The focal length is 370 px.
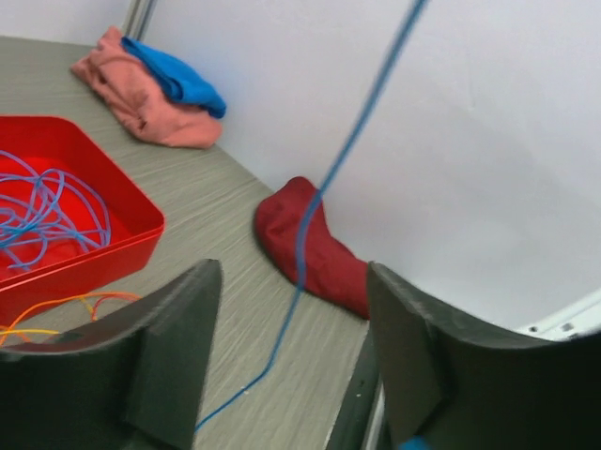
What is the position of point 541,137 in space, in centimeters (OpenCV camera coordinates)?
(35.1, -13.1, 53.3)

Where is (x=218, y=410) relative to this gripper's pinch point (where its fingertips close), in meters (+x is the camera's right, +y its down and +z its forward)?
(-0.070, 0.144, 0.174)

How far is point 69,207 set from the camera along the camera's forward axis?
38.7 centimetres

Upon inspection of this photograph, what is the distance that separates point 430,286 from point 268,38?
521 mm

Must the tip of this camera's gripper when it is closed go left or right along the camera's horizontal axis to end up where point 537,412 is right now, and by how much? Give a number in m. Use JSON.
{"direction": "right", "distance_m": 0.036}

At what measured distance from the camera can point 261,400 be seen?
35.4 centimetres

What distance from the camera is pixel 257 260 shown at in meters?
0.506

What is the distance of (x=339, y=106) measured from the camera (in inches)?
24.54

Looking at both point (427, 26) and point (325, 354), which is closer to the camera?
point (325, 354)

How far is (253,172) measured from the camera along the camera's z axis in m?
0.684

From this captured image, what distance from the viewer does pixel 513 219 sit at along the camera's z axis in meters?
0.579

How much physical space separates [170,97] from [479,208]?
52.1cm

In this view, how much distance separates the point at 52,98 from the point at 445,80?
56.9cm

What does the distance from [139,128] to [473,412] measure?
1.873 feet

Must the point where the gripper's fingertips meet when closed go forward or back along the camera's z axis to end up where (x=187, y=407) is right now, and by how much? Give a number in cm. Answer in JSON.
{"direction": "back", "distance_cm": 4.3}

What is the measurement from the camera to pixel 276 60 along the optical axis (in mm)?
639

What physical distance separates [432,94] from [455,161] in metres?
0.112

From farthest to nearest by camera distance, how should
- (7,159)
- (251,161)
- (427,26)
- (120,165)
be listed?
(251,161)
(427,26)
(120,165)
(7,159)

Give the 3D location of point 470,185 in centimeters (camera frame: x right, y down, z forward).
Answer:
(27.0, -6.7, 58.7)

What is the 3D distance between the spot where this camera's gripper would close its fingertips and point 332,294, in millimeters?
377

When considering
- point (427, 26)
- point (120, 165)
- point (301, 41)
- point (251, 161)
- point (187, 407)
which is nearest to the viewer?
point (187, 407)

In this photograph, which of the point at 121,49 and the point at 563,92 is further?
the point at 121,49

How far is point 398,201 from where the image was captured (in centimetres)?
63.6

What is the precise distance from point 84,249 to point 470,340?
0.378m

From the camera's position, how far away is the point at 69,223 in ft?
1.192

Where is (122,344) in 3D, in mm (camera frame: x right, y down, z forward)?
(-33, 22, 67)

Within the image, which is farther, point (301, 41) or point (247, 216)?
point (301, 41)
